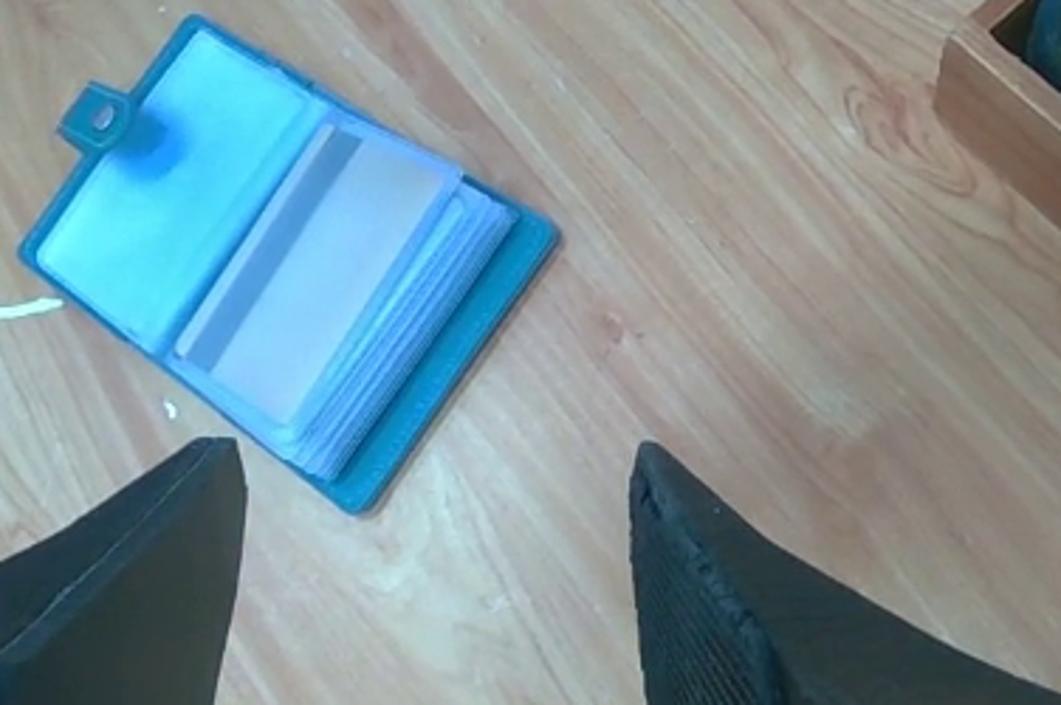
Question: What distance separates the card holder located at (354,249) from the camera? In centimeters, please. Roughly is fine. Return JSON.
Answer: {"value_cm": 36}

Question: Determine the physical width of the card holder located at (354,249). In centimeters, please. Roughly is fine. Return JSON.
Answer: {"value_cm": 10}

